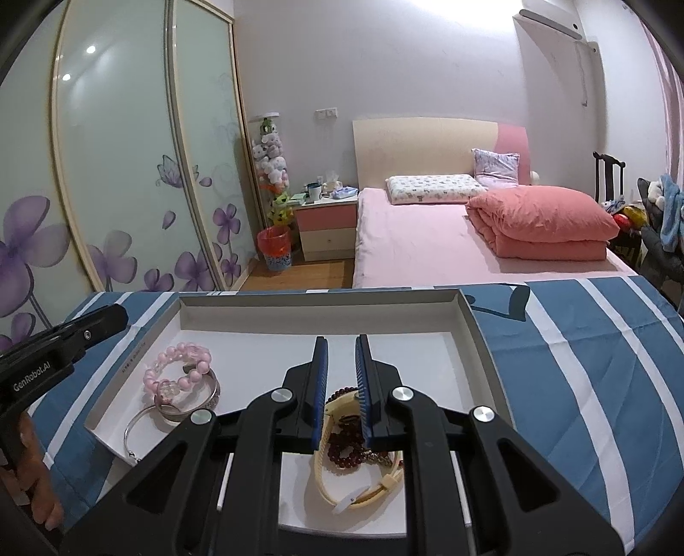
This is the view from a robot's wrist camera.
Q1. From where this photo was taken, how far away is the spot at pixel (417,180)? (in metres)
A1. That's 1.728 metres.

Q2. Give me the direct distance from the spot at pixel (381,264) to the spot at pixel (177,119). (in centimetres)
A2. approx 135.6 centimetres

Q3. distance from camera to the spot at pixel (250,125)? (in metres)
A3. Estimated at 1.785 metres.

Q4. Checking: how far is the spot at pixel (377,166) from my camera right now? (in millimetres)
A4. Depth: 1900 millimetres.

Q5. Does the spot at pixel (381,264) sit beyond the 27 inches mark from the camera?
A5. yes

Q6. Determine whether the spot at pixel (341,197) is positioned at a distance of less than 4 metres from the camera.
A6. yes

